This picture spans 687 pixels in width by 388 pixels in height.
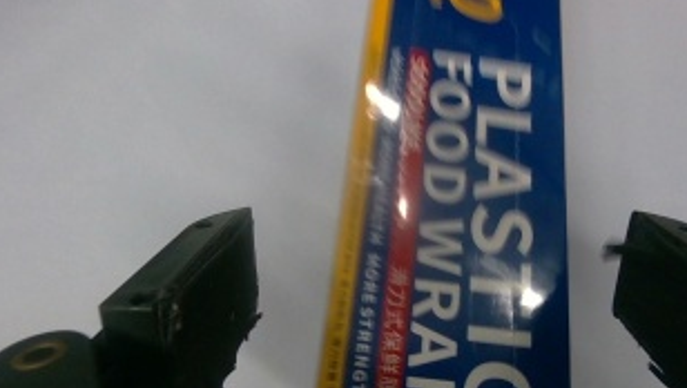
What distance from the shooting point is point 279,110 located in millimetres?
183

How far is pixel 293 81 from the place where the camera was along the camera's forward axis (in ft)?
0.61

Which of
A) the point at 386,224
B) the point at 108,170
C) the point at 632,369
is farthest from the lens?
the point at 108,170

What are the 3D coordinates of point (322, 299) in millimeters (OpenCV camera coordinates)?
(-6, 34, 156)

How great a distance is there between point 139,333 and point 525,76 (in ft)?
0.35

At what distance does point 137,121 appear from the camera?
0.18 metres

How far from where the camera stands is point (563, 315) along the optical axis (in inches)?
3.93

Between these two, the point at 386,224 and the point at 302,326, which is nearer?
the point at 386,224

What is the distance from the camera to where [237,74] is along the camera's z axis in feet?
0.62

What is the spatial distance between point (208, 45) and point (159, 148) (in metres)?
0.05

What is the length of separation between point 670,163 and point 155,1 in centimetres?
20.8

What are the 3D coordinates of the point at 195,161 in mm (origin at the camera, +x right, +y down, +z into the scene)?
(-51, -11, 176)

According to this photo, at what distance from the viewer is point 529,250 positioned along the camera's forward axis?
0.346 feet

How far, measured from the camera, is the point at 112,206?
171 mm

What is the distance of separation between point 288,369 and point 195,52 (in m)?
0.12

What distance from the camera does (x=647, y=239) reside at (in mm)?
79

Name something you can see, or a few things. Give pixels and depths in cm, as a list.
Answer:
- box [462, 226]: 10.8 cm

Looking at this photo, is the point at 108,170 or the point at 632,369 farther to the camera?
the point at 108,170
